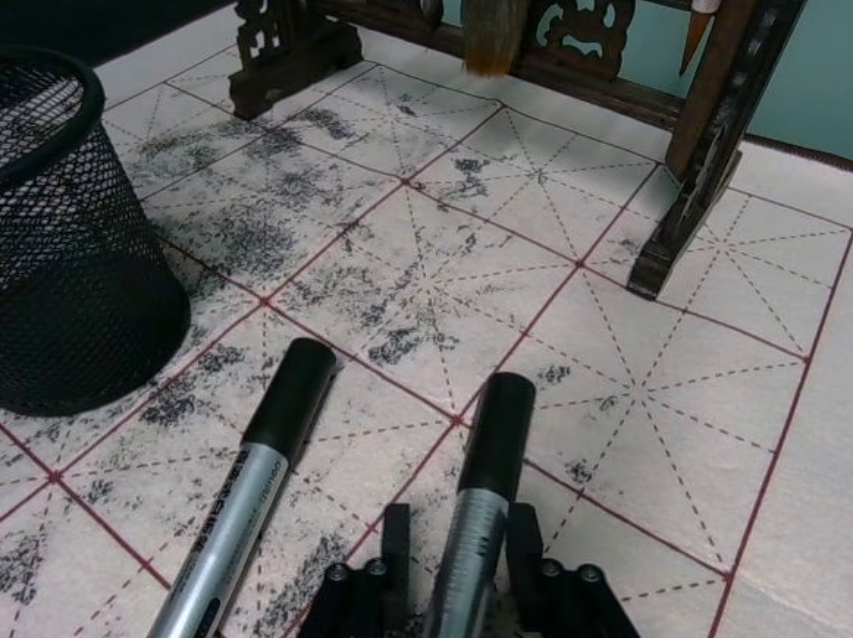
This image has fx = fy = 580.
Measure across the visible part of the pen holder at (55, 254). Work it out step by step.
True span ≈ 12.2 cm
Edge pixels: (78, 62), (78, 412)
Span in pixels = 412 - 62 = 350 px
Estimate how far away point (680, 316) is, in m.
0.24
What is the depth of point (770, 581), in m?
0.18
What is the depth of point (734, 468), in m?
0.20
